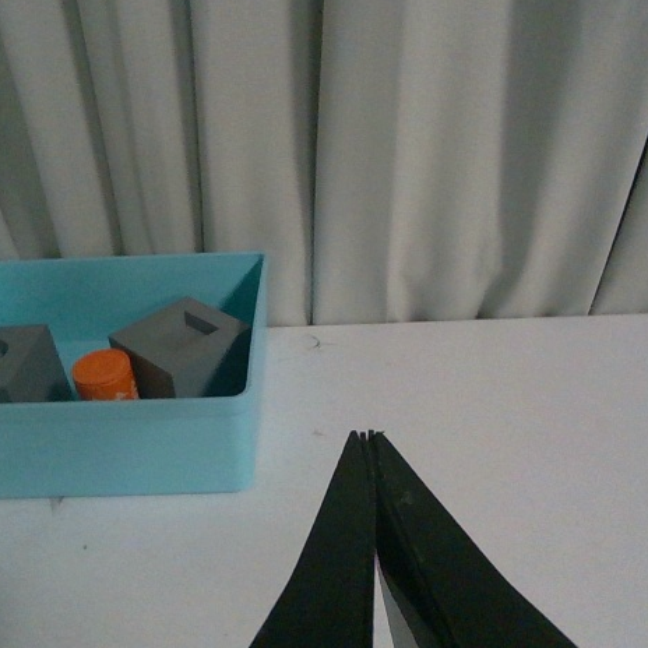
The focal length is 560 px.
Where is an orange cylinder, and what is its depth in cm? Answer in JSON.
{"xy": [101, 374], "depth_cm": 43.6}
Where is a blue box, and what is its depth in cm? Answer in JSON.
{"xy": [212, 442], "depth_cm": 39.8}
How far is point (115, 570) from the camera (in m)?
0.383
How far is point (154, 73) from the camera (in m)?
0.475
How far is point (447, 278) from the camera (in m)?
0.611
